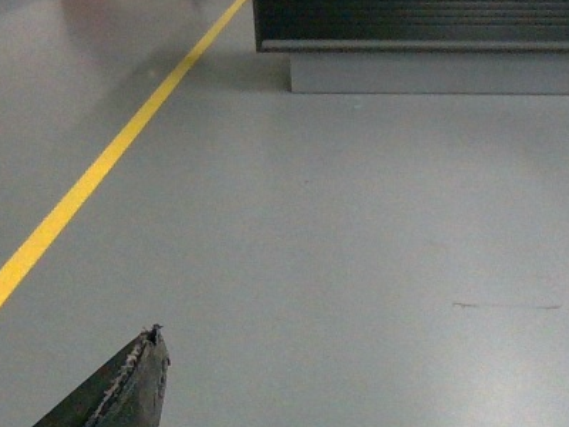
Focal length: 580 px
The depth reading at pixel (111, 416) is 8.3 centimetres.
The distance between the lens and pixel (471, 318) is 92.4 centimetres.
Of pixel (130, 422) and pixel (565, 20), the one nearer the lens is pixel (130, 422).
